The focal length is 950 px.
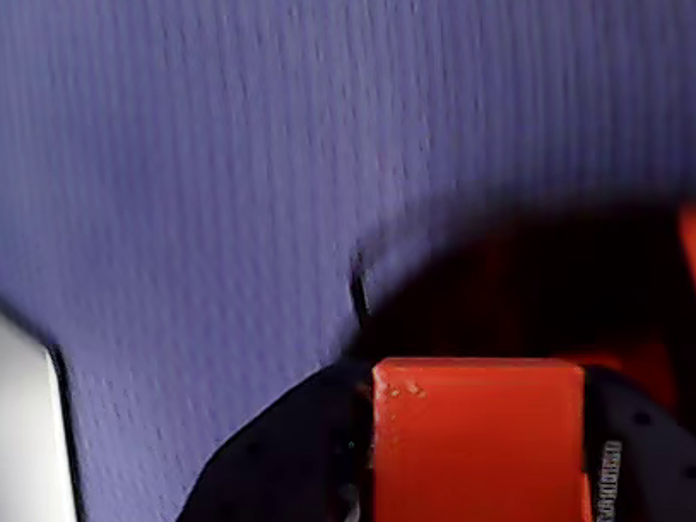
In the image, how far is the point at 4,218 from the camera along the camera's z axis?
0.367m

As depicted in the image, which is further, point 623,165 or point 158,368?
point 158,368

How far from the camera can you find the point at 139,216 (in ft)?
1.045

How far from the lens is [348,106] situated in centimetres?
26.0

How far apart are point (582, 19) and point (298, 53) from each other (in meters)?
0.085

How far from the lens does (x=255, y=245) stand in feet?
0.960

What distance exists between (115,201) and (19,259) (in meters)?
0.073

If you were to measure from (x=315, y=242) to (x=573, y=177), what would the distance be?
83 millimetres

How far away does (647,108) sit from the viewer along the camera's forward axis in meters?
0.215

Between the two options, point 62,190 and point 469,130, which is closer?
point 469,130

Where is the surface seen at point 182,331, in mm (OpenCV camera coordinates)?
(-58, 25, 321)

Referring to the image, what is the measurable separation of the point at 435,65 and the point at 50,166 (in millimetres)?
170

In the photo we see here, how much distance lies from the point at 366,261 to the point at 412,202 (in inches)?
0.92

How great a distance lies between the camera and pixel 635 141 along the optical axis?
0.720ft

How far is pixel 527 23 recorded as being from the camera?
0.741 ft

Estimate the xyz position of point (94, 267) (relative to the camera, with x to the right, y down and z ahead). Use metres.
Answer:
(-0.095, 0.004, 0.339)

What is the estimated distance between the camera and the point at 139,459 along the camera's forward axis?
1.160 feet

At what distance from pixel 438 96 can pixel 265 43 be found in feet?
0.189

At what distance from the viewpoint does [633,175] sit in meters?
0.222

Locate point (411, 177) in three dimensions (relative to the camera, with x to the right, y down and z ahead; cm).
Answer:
(1.7, -2.3, 25.6)
